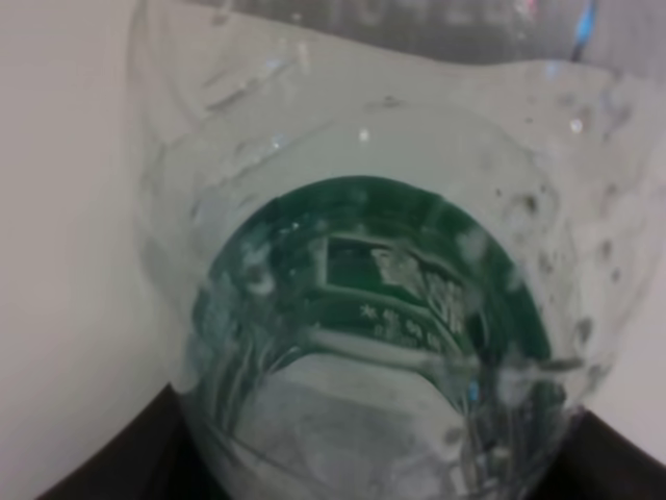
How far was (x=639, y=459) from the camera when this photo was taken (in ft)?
0.291

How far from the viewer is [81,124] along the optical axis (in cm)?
24.4

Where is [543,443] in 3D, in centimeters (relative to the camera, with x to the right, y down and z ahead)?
(3.7, 3.5, 11.5)

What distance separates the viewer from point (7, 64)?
0.865 feet

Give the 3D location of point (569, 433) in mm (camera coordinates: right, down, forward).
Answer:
(39, 30, 106)

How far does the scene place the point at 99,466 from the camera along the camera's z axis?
0.091m

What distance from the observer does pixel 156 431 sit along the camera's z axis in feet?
0.349

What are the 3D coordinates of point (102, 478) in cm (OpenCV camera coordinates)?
(-3.3, 3.2, 9.0)

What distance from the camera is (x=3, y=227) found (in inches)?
8.13

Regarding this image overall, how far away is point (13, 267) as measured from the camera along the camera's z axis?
0.652 ft

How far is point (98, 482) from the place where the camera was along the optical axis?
3.48 inches

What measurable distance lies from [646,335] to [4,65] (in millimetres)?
263

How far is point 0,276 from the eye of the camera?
0.196m
